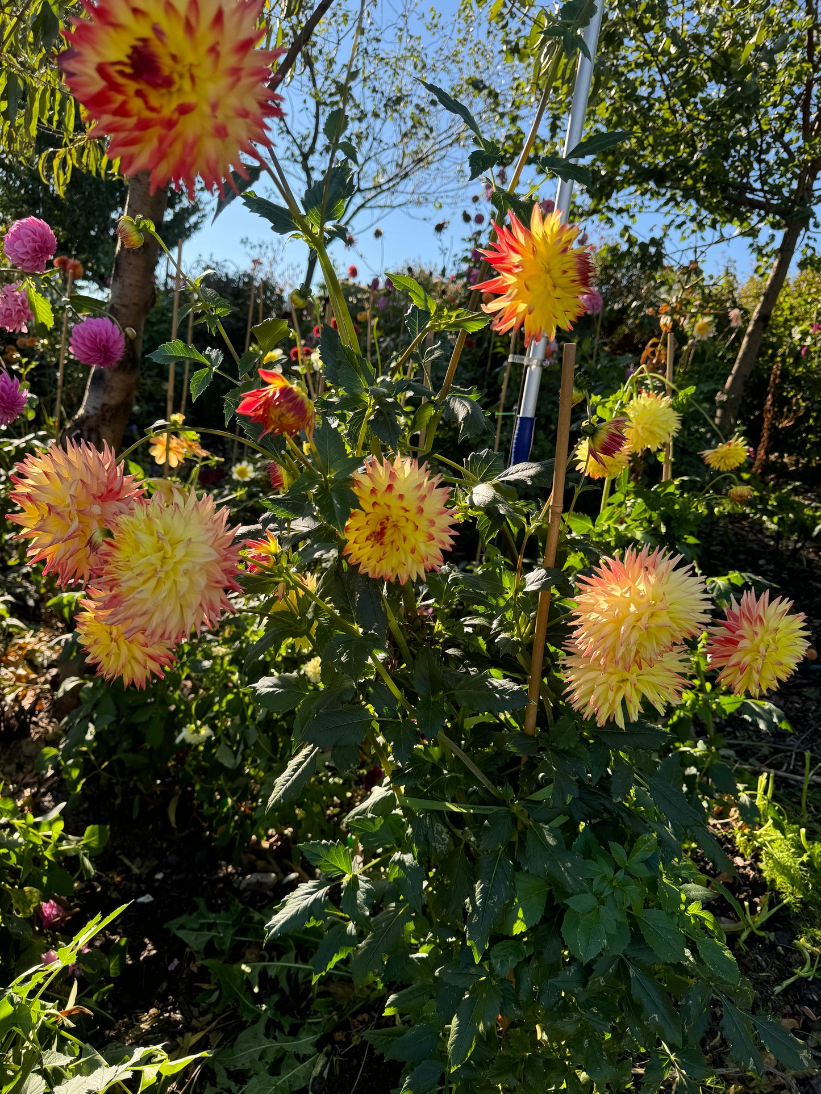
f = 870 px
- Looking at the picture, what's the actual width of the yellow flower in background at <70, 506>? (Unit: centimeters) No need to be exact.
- About 12 cm, judging by the image.
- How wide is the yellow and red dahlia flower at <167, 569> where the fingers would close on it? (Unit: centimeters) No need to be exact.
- Somewhere near 12 cm.
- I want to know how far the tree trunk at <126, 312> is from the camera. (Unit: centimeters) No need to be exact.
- 179 cm, roughly.
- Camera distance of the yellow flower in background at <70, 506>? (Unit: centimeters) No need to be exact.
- About 79 cm.
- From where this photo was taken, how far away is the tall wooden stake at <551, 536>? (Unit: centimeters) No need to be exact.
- Somewhere near 91 cm.
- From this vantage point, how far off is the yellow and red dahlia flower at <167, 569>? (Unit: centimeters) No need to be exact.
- Approximately 74 cm.
